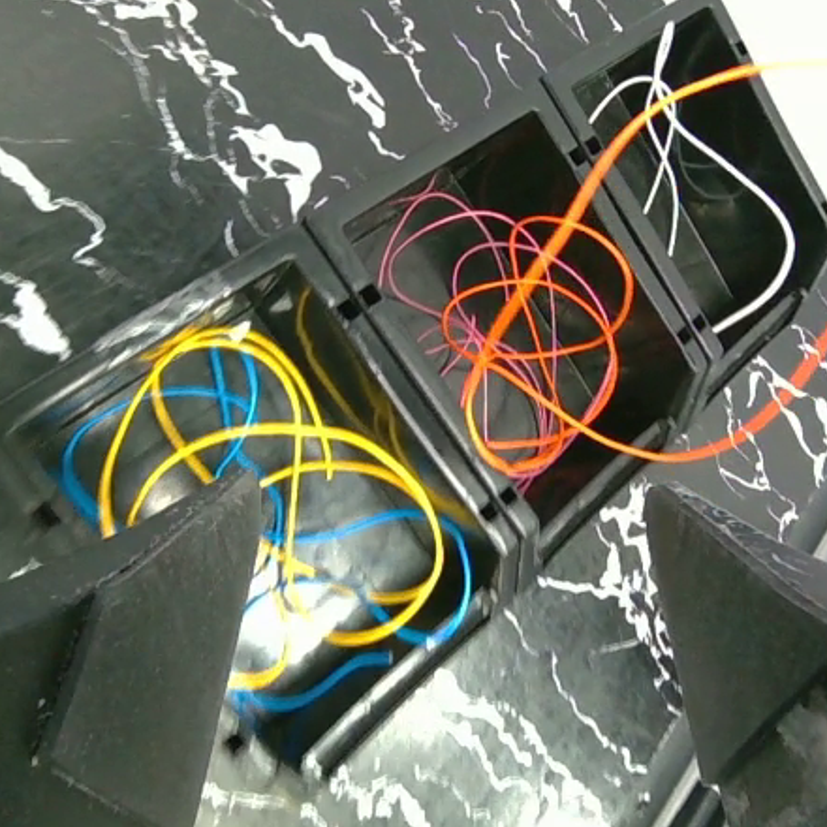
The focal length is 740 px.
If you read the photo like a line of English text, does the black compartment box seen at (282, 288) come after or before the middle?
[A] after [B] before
[B] before
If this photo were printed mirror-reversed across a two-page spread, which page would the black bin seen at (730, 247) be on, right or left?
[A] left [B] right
[A] left
